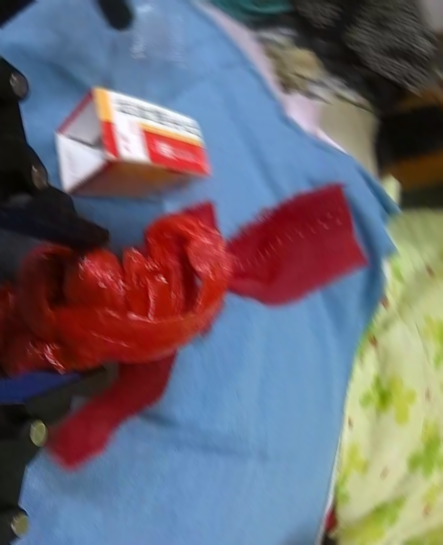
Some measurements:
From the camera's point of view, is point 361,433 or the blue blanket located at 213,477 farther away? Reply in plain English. Of the two, the blue blanket located at 213,477 and point 361,433, the farther is point 361,433.
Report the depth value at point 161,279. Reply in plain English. The depth at point 161,279 is 123 mm.
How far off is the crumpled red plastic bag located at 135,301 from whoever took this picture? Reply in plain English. Measured from the camera, the crumpled red plastic bag located at 135,301 is 113 mm away.
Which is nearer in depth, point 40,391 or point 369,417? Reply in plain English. Measured from the camera, the closer of point 40,391 and point 369,417 is point 40,391.
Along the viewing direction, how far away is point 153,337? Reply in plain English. From the lens, point 153,337 is about 111 mm away.
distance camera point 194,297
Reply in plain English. The depth at point 194,297 is 127 mm.
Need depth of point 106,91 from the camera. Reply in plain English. The camera is separated from point 106,91 by 141 mm.
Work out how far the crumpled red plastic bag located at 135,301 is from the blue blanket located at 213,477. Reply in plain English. The distance from the crumpled red plastic bag located at 135,301 to the blue blanket located at 213,477 is 165 mm.
